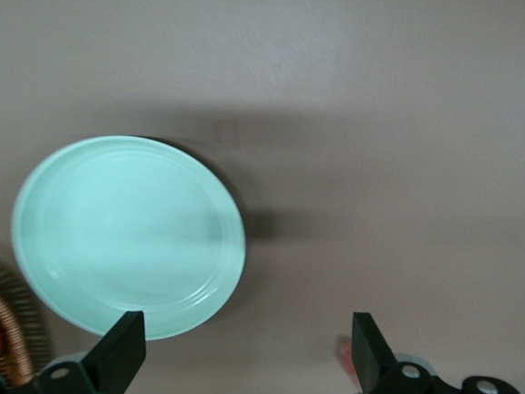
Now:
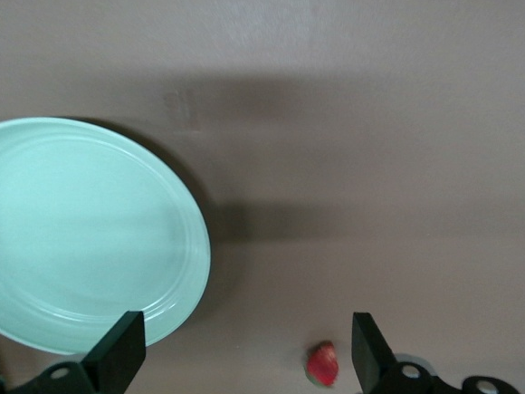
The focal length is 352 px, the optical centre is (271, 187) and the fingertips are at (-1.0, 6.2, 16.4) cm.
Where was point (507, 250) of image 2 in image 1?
[492, 259]
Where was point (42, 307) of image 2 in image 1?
[95, 296]
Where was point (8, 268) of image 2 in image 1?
[73, 261]
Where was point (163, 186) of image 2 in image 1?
[207, 194]
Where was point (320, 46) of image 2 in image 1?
[340, 88]
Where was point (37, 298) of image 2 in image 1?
[92, 288]
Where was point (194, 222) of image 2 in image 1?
[231, 224]
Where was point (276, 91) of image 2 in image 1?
[302, 123]
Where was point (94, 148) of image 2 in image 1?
[156, 161]
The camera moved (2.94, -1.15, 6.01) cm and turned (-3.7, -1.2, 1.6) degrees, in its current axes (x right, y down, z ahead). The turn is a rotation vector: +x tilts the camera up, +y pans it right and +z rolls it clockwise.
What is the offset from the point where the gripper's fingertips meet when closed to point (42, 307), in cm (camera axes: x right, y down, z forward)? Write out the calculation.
Same point in image 1: (95, 296)
Lens distortion: small
Without the rotation = (95, 296) rotated by (3.7, 1.2, -1.6) degrees = (110, 275)
Parallax in x = 110 - 42 = 68 px
Pixels from centre = 110 - 271 = -161 px
Depth = (focal length × move right - pixels from centre × move ahead) / parallax = (352 × 2.94 - (-161) × 6.01) / 68 = (1034.88 - (-967.61)) / 68 = 2002.49 / 68 = 29.4 cm
Right of the camera ≈ -19.4 cm
Down from the camera ≈ 10.2 cm
Offset = (right, down, depth) - fingertips = (-19.4, 10.2, 29.4) - (-1.0, 6.2, 16.4) = (-18.4, 4.0, 13.0) cm
Between the fingers? no
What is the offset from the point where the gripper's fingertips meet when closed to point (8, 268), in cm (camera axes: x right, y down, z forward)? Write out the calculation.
Same point in image 1: (73, 261)
Lens distortion: small
Without the rotation = (73, 261) rotated by (3.7, 1.2, -1.6) degrees = (87, 242)
Parallax in x = 87 - 8 = 79 px
Pixels from centre = 87 - 271 = -184 px
Depth = (focal length × move right - pixels from centre × move ahead) / parallax = (352 × 2.94 - (-184) × 6.01) / 79 = (1034.88 - (-1105.84)) / 79 = 2140.72 / 79 = 27.1 cm
Right of the camera ≈ -20.5 cm
Down from the camera ≈ 6.4 cm
Offset = (right, down, depth) - fingertips = (-20.5, 6.4, 27.1) - (-1.0, 6.2, 16.4) = (-19.5, 0.2, 10.7) cm
Between the fingers? no
